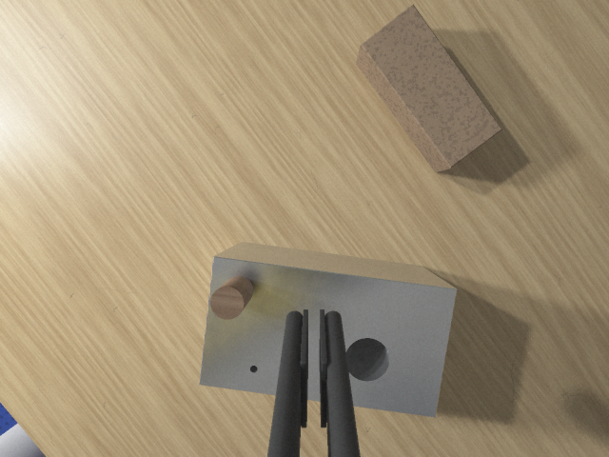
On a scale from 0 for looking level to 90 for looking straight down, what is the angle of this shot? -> ~85°
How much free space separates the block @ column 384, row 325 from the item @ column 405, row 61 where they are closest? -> ~67 millimetres
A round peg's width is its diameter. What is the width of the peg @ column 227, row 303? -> ~16 millimetres
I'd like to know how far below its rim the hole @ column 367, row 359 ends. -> ~41 millimetres
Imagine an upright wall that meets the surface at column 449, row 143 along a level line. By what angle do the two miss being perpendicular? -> ~0°
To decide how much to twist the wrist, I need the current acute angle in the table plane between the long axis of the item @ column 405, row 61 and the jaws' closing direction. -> ~53°
